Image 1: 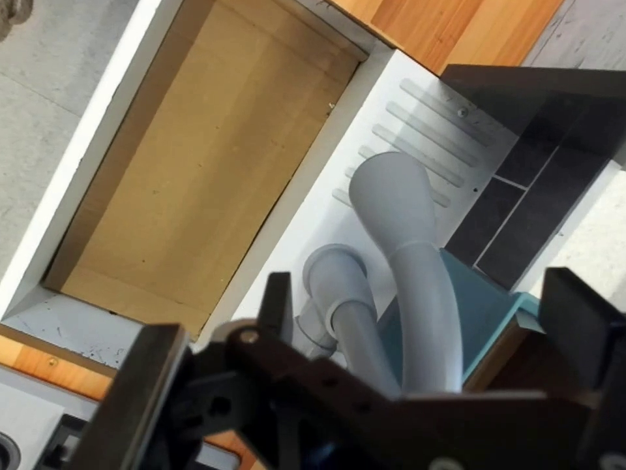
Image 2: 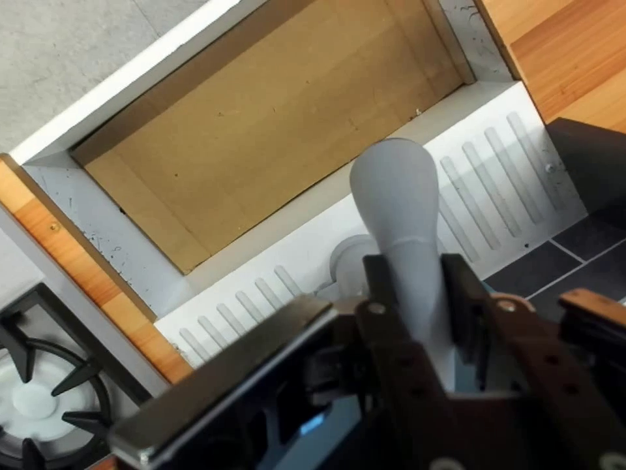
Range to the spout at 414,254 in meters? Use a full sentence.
Along the camera's viewing axis, the spout at 414,254 is 0.158 metres out.
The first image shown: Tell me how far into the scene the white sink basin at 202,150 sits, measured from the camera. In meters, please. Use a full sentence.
The depth at the white sink basin at 202,150 is 0.430 metres.
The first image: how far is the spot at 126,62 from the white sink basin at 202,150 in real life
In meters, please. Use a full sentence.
The straight-line distance between the white sink basin at 202,150 and the spot at 126,62 is 0.113 metres.
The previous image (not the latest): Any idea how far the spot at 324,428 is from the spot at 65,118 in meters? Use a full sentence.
As the crow flies, the spot at 324,428 to the spot at 65,118 is 0.923 metres.
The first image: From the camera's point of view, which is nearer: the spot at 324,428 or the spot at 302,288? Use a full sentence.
Between the spot at 324,428 and the spot at 302,288, the lens is nearest to the spot at 324,428.
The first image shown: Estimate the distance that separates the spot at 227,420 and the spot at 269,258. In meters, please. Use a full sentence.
The spot at 269,258 lies at a distance from the spot at 227,420 of about 0.258 metres.
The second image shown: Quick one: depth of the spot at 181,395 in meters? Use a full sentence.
The z-distance from the camera to the spot at 181,395 is 0.094 metres.
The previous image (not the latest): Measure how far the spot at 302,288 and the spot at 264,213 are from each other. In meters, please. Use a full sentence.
As the crow flies, the spot at 302,288 to the spot at 264,213 is 0.107 metres.
